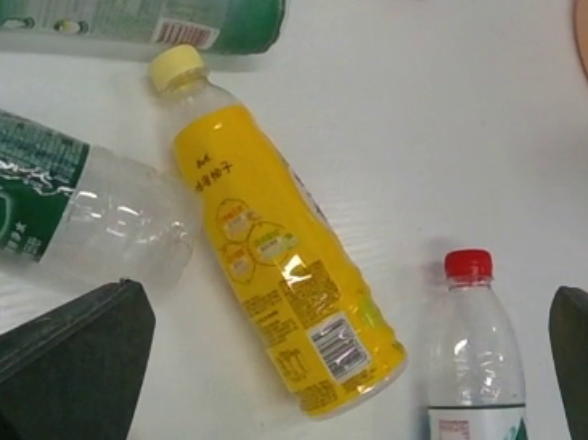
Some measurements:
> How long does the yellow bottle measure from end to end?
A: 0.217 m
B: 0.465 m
A: 0.217 m
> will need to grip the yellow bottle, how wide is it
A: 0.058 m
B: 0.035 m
A: 0.058 m
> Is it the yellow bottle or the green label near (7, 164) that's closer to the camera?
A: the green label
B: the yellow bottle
A: the green label
